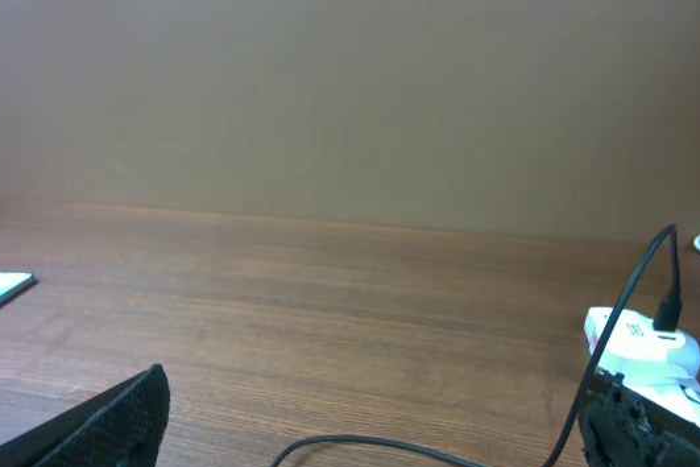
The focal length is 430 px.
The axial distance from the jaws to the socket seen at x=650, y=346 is 17.9 centimetres.
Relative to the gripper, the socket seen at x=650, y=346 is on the right.
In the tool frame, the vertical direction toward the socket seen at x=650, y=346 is down.
